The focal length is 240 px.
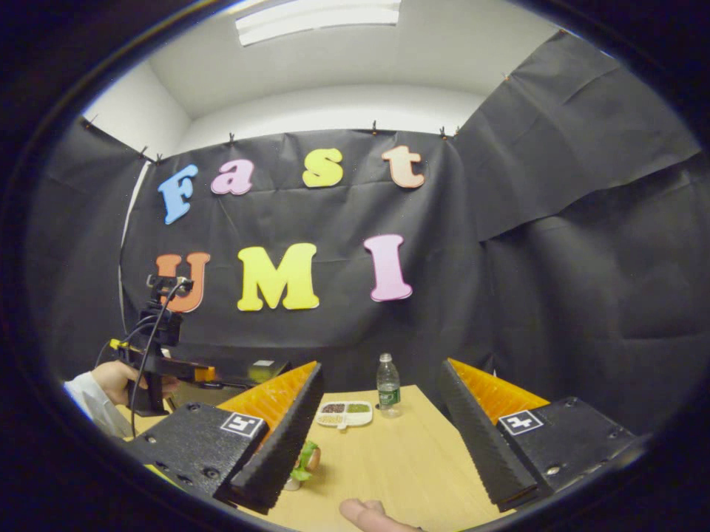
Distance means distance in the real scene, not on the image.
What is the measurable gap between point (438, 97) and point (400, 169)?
126.5 cm

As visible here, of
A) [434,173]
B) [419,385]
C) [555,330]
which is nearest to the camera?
[555,330]

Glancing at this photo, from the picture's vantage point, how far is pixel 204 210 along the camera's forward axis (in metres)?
0.970

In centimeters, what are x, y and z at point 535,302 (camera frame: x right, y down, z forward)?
(63.5, 14.5, 65.5)

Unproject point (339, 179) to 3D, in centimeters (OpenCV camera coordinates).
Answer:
(-8.2, -47.4, 107.4)

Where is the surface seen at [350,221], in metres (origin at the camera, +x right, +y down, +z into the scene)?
(-0.020, -0.226, 1.039)

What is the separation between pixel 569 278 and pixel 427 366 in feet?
2.263

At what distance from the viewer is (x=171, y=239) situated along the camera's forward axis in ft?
3.029

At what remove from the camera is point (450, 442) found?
0.364 metres

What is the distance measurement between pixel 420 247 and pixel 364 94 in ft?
5.327

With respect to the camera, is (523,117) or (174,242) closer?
(523,117)

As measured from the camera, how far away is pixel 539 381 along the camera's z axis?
0.558 m

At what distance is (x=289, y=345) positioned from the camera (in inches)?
35.48

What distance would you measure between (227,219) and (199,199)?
22.5 cm

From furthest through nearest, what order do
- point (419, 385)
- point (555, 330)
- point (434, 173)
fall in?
point (434, 173) → point (419, 385) → point (555, 330)

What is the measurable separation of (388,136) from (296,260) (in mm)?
927

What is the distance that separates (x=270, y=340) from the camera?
0.903 m

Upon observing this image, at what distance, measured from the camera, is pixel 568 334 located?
1.572ft

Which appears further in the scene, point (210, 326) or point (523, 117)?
point (210, 326)

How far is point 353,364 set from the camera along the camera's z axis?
0.892 m

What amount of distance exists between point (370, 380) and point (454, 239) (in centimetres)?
79.3

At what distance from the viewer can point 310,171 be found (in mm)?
1072
